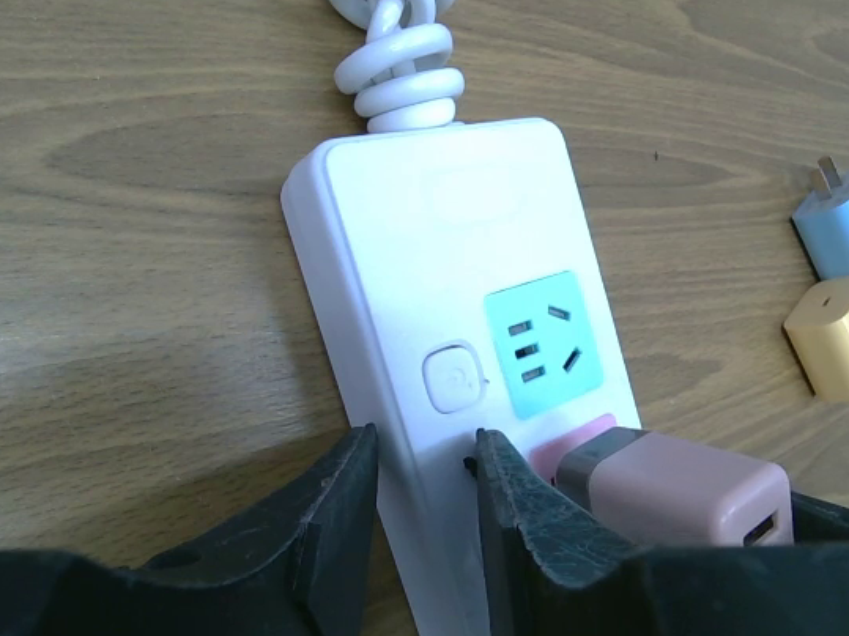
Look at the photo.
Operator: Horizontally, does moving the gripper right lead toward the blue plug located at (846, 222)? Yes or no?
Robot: Yes.
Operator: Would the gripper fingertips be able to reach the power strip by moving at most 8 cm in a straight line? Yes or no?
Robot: Yes.
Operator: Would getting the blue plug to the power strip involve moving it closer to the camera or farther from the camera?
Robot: Closer.
